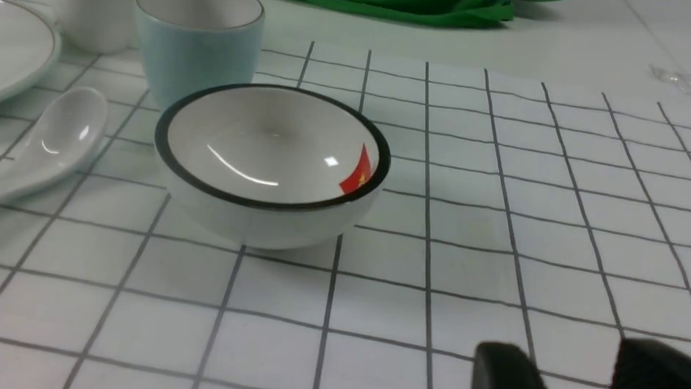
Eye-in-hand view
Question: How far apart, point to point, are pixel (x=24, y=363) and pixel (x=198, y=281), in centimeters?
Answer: I get 8.2 cm.

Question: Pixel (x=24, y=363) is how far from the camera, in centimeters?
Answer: 25.8 cm.

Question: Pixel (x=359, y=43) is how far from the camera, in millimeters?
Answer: That's 565 mm.

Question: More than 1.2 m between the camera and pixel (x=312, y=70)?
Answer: no

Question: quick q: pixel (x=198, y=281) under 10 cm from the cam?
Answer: no

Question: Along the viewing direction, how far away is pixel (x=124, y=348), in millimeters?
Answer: Its depth is about 271 mm.

